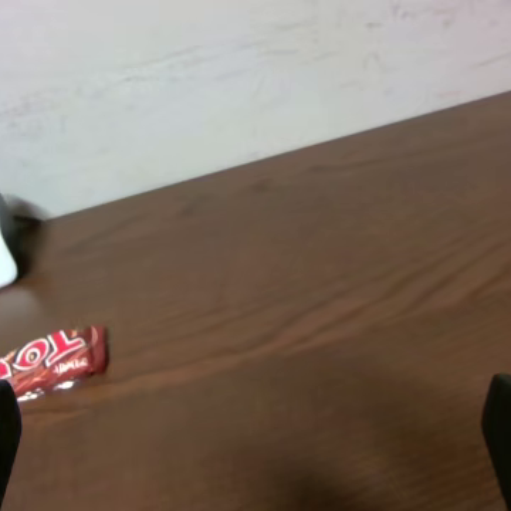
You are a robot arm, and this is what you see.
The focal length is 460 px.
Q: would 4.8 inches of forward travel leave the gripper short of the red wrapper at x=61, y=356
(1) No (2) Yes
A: (2)
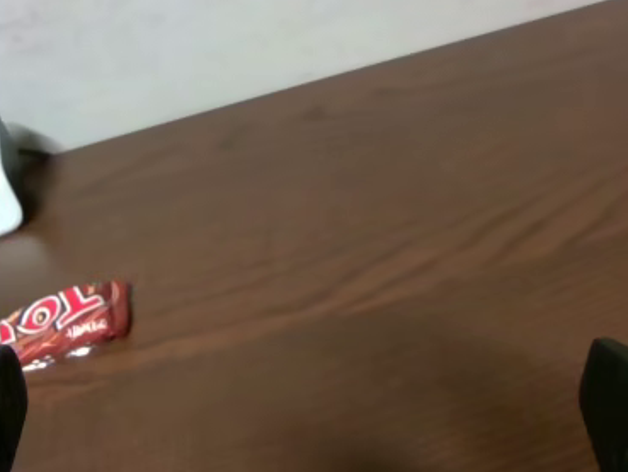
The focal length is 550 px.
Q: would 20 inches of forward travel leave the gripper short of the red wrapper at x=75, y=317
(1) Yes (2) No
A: (2)
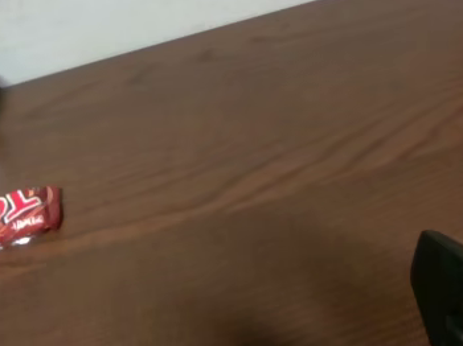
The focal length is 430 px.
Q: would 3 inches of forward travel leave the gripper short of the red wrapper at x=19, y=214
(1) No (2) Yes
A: (2)
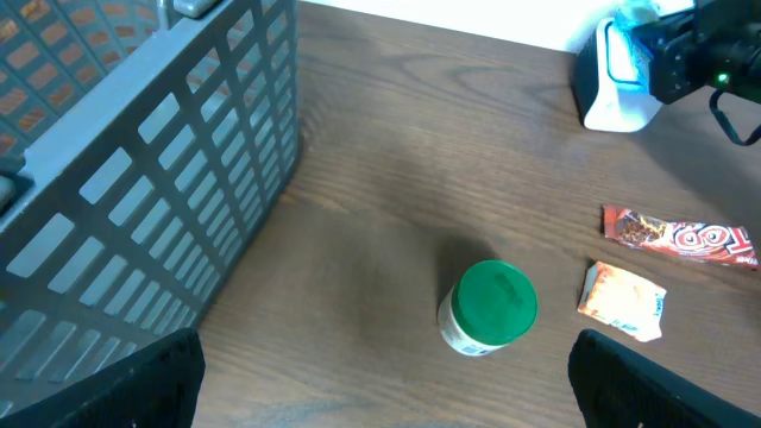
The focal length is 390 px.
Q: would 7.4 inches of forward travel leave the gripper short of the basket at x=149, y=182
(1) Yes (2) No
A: (2)
